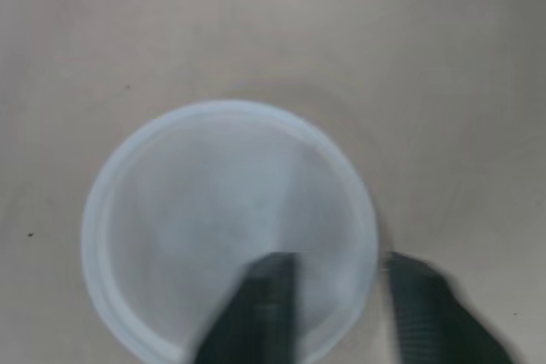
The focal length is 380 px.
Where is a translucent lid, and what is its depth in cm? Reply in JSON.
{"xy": [209, 223], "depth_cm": 10.3}
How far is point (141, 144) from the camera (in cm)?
9.5
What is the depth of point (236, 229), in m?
0.10
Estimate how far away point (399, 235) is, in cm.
9.9
